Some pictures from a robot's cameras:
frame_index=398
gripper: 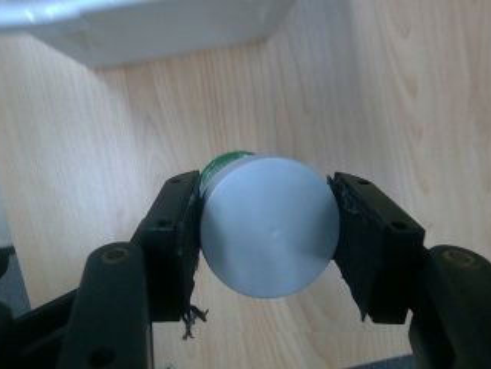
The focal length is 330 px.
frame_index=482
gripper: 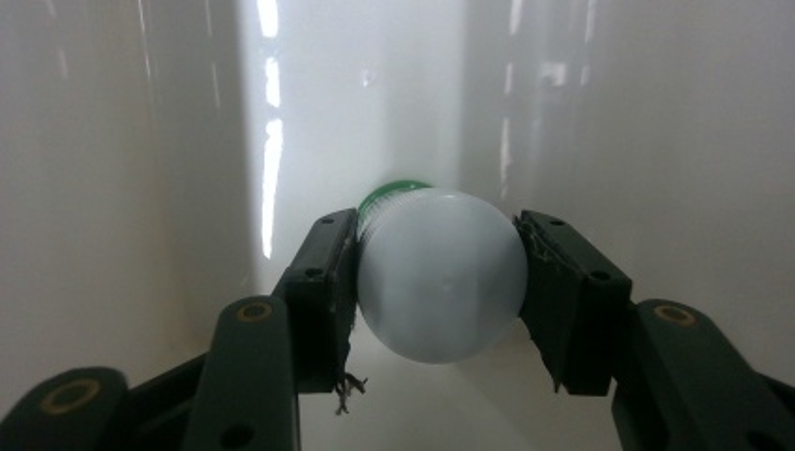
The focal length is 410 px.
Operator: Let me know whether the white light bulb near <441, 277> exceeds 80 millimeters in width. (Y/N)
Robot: N
